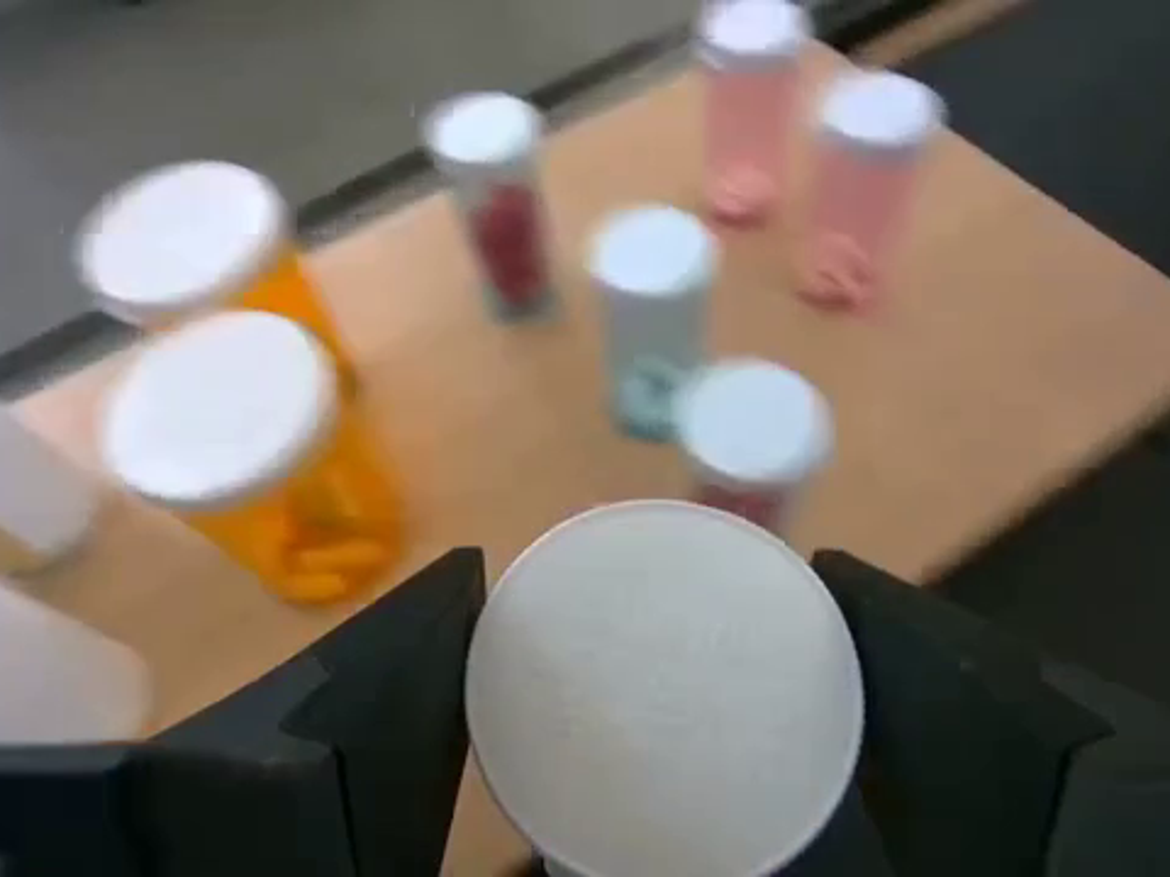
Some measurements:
When handing tools across in bottom-to-top image order, which of the white cap near 220,410 or the pink bottle near 881,110 passes over first?
the white cap
To separate the pink bottle near 881,110 from the white cap near 220,410 by inserting the gripper between them, on which side of the white cap near 220,410 does it enter in the image, right or left?
right
If I drag the pink bottle near 881,110 straight toward the white cap near 220,410, which way does it move in the image, left or right?
left
